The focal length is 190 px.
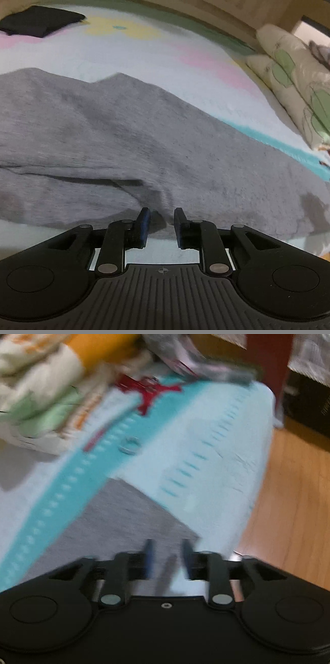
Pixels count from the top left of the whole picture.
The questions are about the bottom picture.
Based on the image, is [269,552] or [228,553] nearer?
[228,553]

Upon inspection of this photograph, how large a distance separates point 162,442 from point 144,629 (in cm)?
27.6

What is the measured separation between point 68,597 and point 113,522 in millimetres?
170

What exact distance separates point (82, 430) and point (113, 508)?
0.657ft

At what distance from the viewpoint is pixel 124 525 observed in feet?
0.712

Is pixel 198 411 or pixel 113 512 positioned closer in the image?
pixel 113 512

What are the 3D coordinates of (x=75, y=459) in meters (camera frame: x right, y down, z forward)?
(-0.155, -0.068, 0.295)

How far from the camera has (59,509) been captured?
0.253 meters

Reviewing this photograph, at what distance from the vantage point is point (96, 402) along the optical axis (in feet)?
1.120

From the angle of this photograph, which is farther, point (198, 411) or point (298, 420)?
point (298, 420)

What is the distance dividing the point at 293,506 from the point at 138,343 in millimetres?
679

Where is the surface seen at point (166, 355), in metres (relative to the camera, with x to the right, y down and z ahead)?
(0.003, -0.323, 0.337)

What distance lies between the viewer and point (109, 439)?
0.307 metres

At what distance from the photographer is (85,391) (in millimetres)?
296

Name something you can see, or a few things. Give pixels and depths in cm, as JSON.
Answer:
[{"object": "pants", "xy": [125, 516], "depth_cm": 22.2}]

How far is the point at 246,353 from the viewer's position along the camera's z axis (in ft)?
1.089

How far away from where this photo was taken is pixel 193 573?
3.47 inches

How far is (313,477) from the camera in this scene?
0.588 meters
